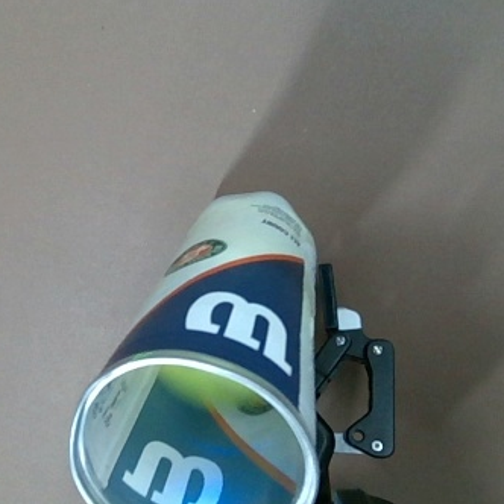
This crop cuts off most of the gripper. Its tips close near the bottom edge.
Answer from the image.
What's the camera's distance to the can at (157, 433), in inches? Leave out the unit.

7.8

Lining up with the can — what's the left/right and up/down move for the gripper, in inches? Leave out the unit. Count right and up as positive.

[-0.2, 0.3]

